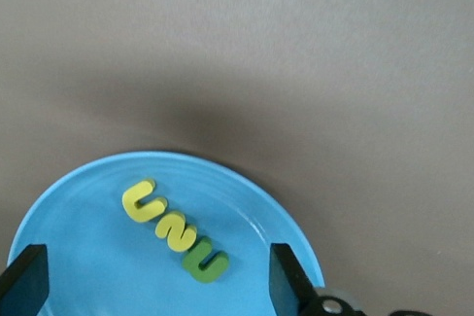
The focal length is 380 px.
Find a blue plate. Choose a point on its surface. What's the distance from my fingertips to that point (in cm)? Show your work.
Where the fingertips would meet: pixel (160, 251), depth ≈ 16.4 cm
Blue plate: pixel (118, 284), depth ≈ 24.8 cm
Ahead = object depth − fingertip depth = 24.8 − 16.4 = 8.4 cm
Right of the fingertips ≈ -3.3 cm
Down from the fingertips ≈ 5.4 cm
Straight-line distance = √(ahead² + right² + down²) = √(8.4² + (-3.3)² + 5.4²) = 10.5 cm
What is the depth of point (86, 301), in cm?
25.1
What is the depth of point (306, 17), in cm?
21.4
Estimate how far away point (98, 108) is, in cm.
23.7
